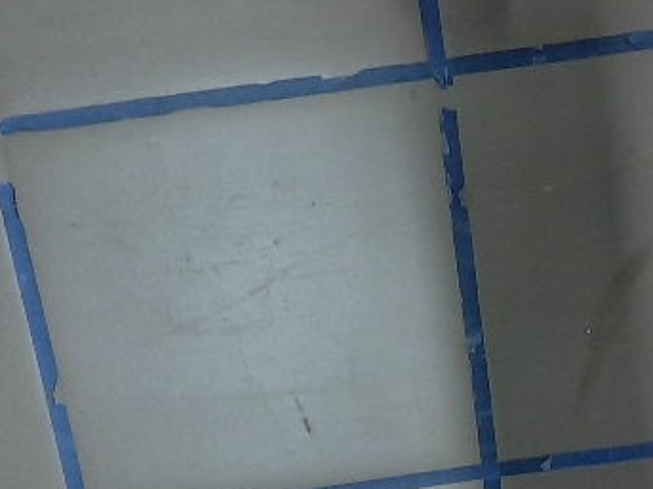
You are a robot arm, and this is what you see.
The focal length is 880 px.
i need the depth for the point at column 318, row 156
About 47.4cm.
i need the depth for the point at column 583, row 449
About 51.1cm.
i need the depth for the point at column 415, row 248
About 48.4cm.
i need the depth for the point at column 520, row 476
About 51.8cm.
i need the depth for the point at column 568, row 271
About 48.2cm.
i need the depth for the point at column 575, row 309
About 48.8cm.
